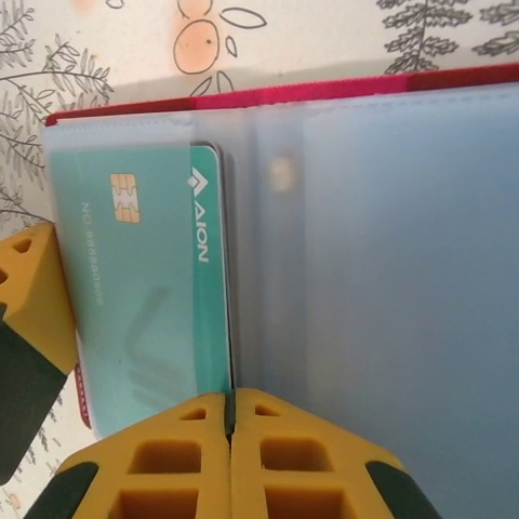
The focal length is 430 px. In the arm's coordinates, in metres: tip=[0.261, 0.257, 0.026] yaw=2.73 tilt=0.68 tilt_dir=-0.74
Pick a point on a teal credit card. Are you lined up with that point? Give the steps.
Teal credit card: pixel (138, 210)
Spot straight below the gripper: (250, 398)
Error right in the picture ≈ -0.025 m
Error up in the picture ≈ 0.044 m
Picture right, in the arm's axes = (cos(yaw), sin(yaw)) = (cos(2.73), sin(2.73)) = (-0.916, 0.400)
Picture up, in the arm's axes = (-sin(yaw), cos(yaw)) = (-0.400, -0.916)
Move = error right * picture right + error up * picture up = -0.025 * (-0.916, 0.400) + 0.044 * (-0.400, -0.916) = (0.005, -0.050) m
Target = tip + move = (0.261, 0.257) + (0.005, -0.050) = (0.266, 0.207) m
Distance to move = sqrt(0.005^2 + (-0.050)^2) = 0.050 m
Lined up (within 0.02 m)? 0.050 >= 0.02, so no
